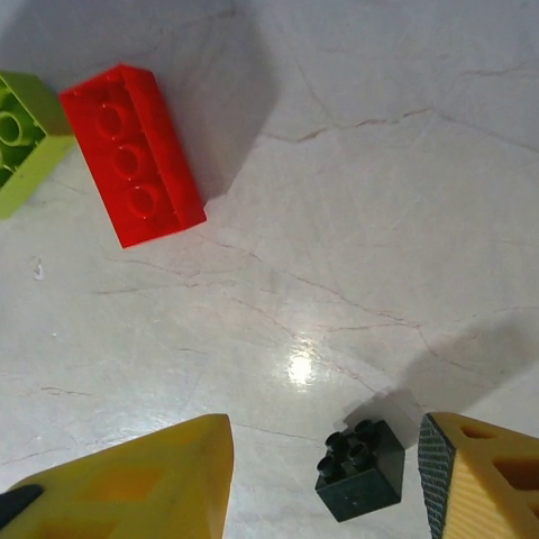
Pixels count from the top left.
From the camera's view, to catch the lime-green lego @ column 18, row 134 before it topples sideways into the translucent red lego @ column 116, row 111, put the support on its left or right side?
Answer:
right
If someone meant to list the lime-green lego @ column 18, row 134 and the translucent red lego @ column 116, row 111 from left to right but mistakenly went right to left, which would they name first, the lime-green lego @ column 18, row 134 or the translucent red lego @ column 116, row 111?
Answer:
the translucent red lego
